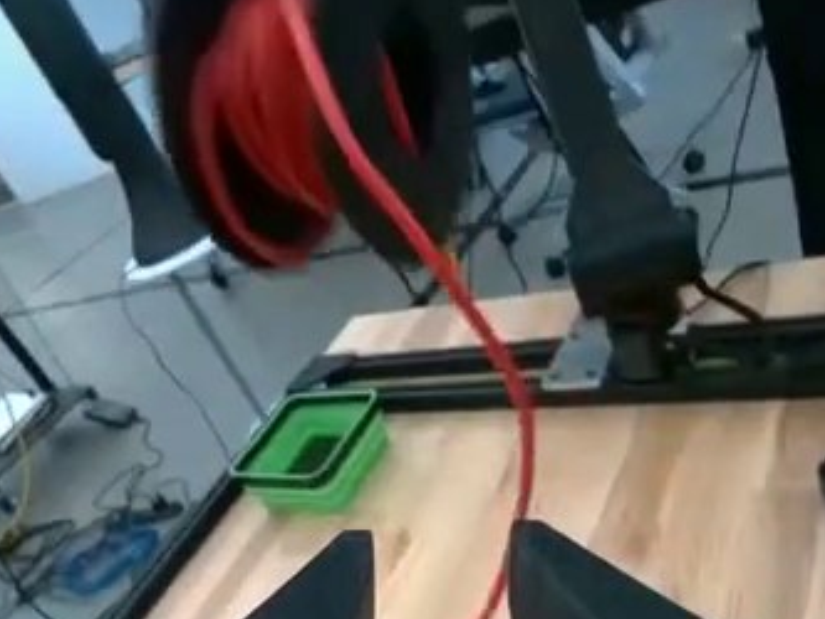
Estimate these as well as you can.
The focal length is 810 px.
tool tip to the coil at pixel (283, 100) along axis:
5.8 centimetres.
end effector lateral offset to the coil at pixel (283, 100):
2.7 centimetres to the left.
the coil at pixel (283, 100) vertical offset from gripper line, tool frame:
6.2 centimetres up.
